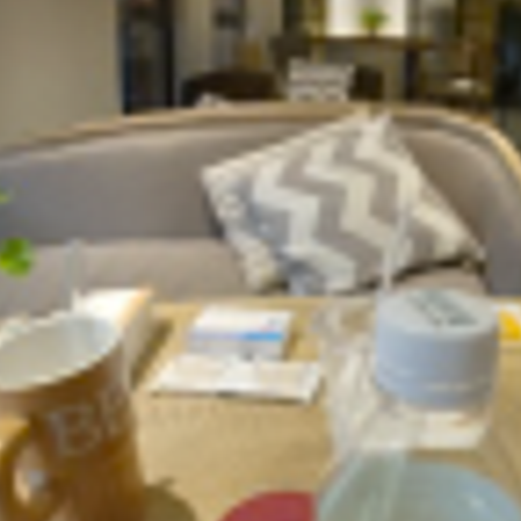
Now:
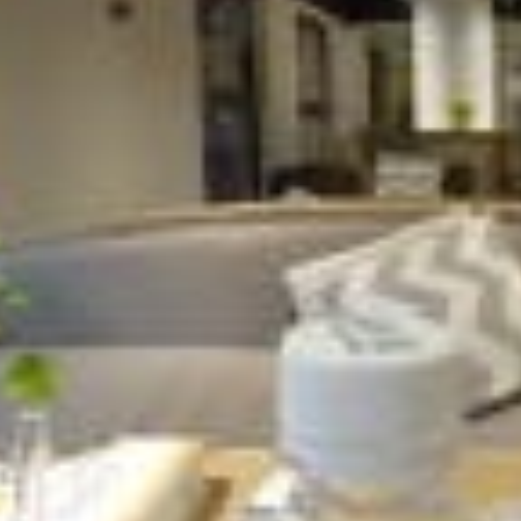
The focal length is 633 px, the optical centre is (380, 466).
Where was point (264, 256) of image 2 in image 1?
[182, 159]
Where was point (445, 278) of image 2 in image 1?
[343, 172]
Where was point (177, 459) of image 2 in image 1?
[135, 302]
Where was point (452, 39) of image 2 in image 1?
out of view
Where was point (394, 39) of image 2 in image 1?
out of view
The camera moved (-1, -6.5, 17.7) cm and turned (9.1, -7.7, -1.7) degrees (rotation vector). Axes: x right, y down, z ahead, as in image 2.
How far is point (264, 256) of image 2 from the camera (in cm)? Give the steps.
In image 1: (182, 159)
Lens distortion: too large to triangulate
Depth: about 136.8 cm
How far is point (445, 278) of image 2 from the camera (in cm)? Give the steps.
In image 1: (343, 172)
Lens distortion: too large to triangulate
Depth: about 115.8 cm
